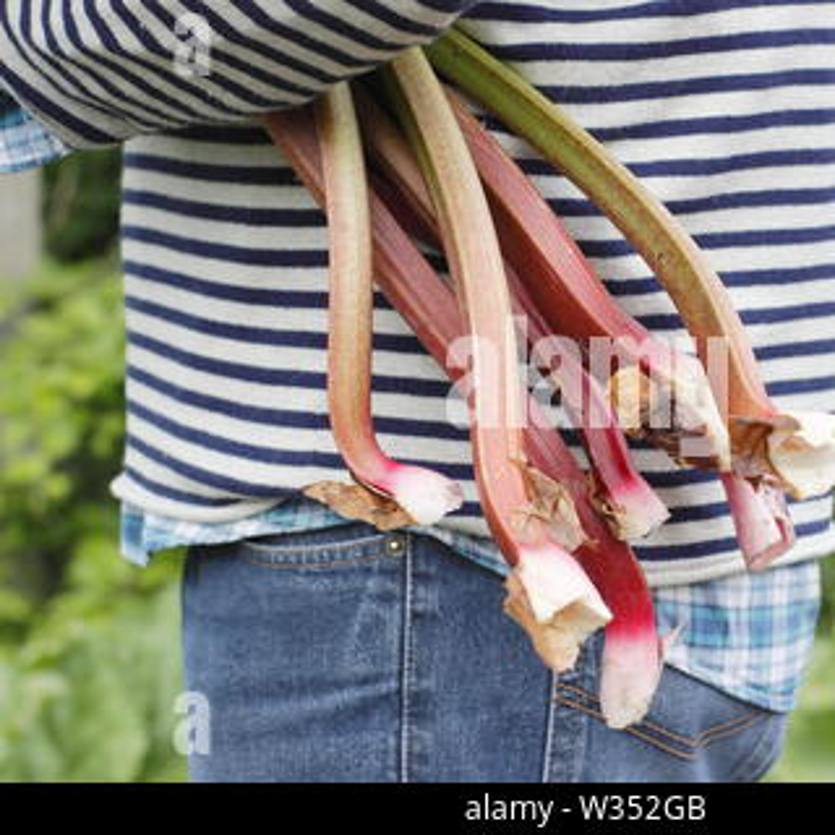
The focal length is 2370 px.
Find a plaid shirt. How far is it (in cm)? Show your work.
Pixel: (708, 614)
Edges: (123, 510), (807, 640)
Size in pixels = √((807 − 123)² + (640 − 510)²) = 696 px
Real size ≈ 39.9 cm
Distance = focal length × real size / size in pixels = 2370 × 39.9 / 696 = 135.9 cm
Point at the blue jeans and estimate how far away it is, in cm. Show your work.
Pixel: (418, 677)
Edges: (183, 624), (778, 755)
Size in pixels = √((778 − 183)² + (755 − 624)²) = 609 px
Real size ≈ 33.6 cm
Distance = focal length × real size / size in pixels = 2370 × 33.6 / 609 = 130.8 cm
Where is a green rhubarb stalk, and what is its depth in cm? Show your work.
Pixel: (494, 374)
Edges: (416, 50), (567, 666)
Size in pixels = √((567 − 416)² + (666 − 50)²) = 634 px
Real size ≈ 31.0 cm
Distance = focal length × real size / size in pixels = 2370 × 31.0 / 634 = 115.9 cm
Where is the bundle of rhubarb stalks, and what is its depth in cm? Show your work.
Pixel: (570, 330)
Edges: (361, 84), (658, 674)
Size in pixels = √((658 − 361)² + (674 − 84)²) = 661 px
Real size ≈ 33.6 cm
Distance = focal length × real size / size in pixels = 2370 × 33.6 / 661 = 120.5 cm
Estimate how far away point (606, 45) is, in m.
1.25
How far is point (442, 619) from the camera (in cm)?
128.7
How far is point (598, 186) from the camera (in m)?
1.22
